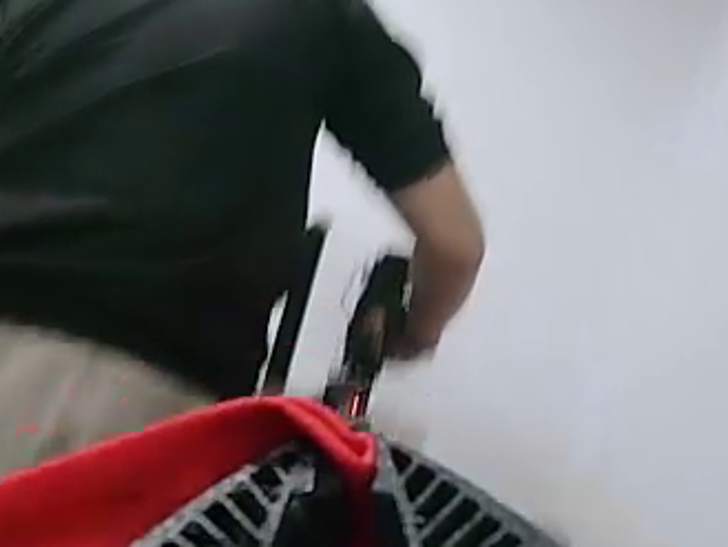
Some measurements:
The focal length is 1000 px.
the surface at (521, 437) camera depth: 2.135 m.
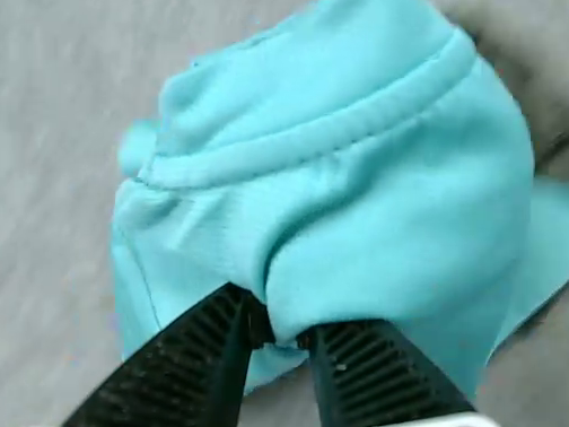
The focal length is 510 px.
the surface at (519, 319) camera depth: 0.239 m.
